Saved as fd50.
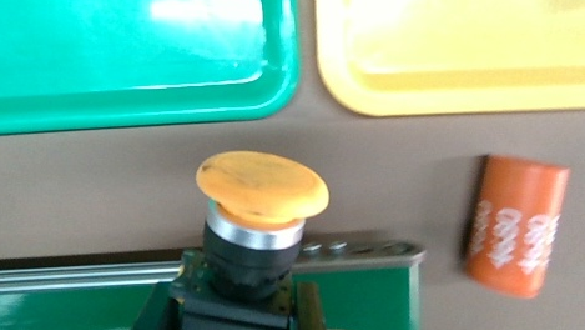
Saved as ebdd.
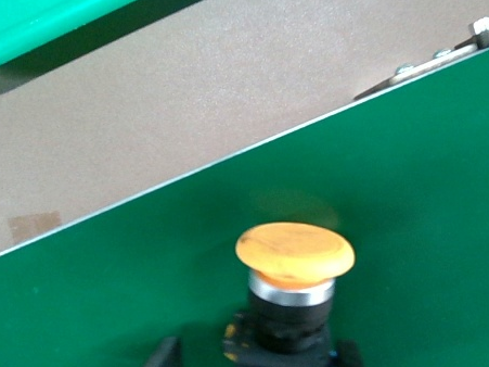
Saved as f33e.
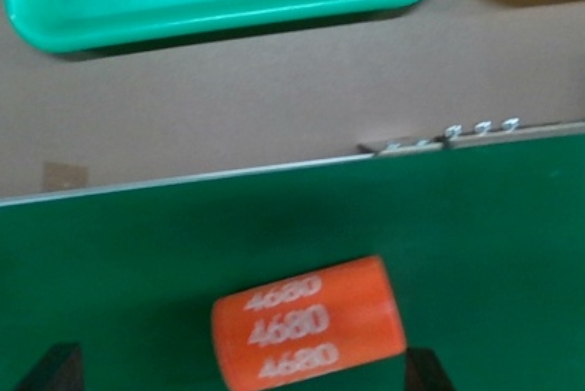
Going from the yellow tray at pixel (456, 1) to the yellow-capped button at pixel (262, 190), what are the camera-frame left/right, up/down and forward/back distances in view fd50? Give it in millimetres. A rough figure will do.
Left by 121 mm, then down by 101 mm, then back by 164 mm.
